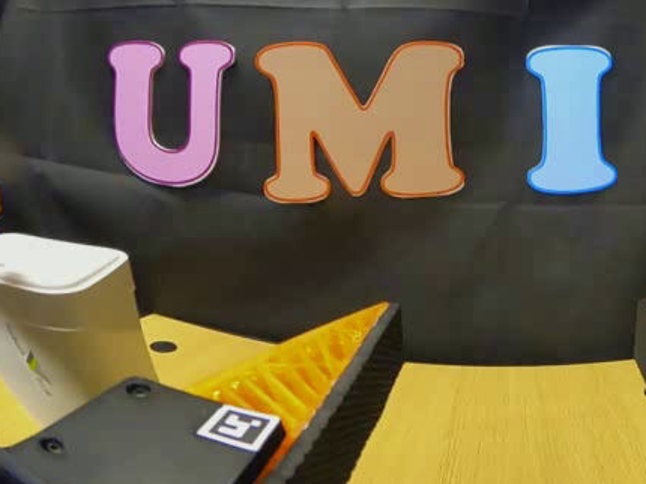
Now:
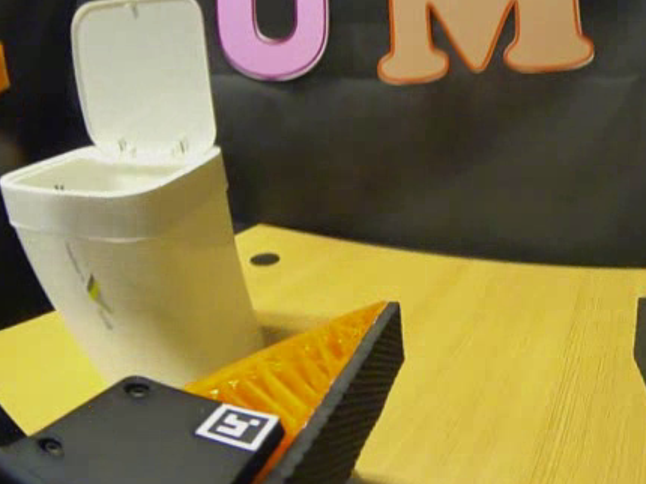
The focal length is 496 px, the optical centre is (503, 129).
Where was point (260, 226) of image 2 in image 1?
[159, 316]
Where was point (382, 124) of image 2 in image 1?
[267, 236]
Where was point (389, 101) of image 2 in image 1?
[275, 217]
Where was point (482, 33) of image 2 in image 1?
[361, 162]
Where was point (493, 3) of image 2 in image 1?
[372, 135]
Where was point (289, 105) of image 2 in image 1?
[180, 211]
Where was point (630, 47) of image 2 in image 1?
[497, 176]
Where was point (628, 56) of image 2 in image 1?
[496, 184]
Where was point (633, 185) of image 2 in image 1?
[499, 299]
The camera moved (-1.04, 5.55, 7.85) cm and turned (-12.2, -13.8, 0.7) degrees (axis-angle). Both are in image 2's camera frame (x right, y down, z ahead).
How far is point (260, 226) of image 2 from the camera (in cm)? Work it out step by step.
Match in image 1: (159, 316)
Lens distortion: too large to triangulate
Depth by eye ≈ 92.9 cm
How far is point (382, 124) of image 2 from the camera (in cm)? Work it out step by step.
Match in image 1: (267, 236)
Lens distortion: too large to triangulate
Depth by eye ≈ 85.6 cm
